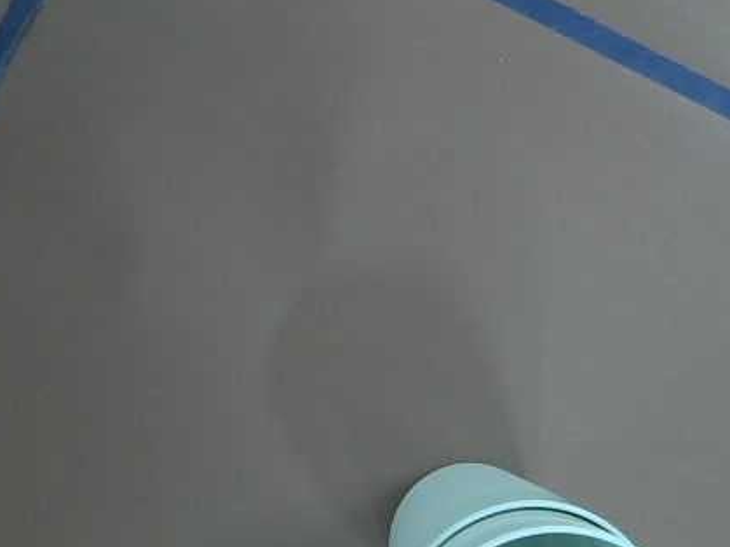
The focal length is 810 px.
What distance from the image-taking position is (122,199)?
0.281 meters

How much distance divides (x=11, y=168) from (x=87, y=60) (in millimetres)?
45

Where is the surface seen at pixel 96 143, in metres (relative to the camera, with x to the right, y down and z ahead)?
(-0.092, -0.044, 0.280)

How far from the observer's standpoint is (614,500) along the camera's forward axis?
29.6cm

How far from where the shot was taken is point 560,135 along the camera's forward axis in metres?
0.291

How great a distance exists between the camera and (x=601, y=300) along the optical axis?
0.964 ft

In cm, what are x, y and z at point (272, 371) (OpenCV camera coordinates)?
(-3.3, 3.5, 28.6)

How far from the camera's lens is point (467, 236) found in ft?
0.951

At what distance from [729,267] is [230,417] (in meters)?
0.190

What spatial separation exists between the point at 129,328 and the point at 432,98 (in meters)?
0.133

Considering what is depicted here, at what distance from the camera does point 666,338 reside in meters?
0.296

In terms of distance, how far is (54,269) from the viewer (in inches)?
11.01

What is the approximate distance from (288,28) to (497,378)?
144mm

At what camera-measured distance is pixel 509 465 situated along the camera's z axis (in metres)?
0.293

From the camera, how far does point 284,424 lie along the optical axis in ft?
0.940

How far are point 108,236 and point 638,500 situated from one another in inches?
8.43

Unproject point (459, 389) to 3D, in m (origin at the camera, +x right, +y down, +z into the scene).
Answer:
(0.034, 0.042, 0.291)

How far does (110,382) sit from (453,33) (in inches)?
6.75
